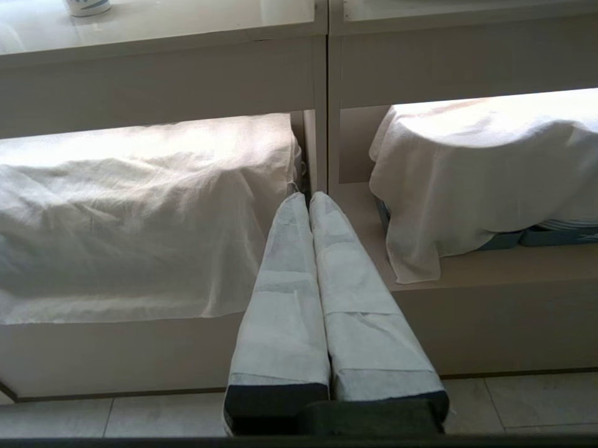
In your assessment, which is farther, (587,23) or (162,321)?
(162,321)

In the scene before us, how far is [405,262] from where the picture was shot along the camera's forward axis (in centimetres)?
82.4

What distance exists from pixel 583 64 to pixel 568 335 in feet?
2.217

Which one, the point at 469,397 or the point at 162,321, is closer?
the point at 162,321

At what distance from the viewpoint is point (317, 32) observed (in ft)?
1.471

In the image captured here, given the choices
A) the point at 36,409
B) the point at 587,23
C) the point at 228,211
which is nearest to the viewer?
the point at 587,23

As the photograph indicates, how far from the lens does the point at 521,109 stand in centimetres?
74.8

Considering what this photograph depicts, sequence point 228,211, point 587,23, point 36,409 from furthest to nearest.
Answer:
1. point 36,409
2. point 228,211
3. point 587,23

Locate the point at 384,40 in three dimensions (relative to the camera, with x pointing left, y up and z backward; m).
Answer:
(-0.096, 0.207, -0.463)

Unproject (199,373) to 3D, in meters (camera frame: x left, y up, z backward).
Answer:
(0.246, -0.370, -0.982)

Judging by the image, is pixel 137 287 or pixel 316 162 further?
pixel 137 287

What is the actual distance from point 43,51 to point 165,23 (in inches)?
5.54

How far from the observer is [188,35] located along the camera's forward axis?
17.37 inches

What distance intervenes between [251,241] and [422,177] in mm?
339

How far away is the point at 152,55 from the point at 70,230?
466mm

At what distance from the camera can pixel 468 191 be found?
0.749 m

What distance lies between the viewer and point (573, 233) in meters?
0.839

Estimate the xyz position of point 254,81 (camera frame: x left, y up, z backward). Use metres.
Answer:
(0.054, 0.171, -0.485)

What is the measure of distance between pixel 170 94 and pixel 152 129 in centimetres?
39.4

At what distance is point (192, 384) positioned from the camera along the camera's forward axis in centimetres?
102.2

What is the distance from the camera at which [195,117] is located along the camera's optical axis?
0.511m

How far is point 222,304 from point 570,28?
0.667 metres

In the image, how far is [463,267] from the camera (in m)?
0.829
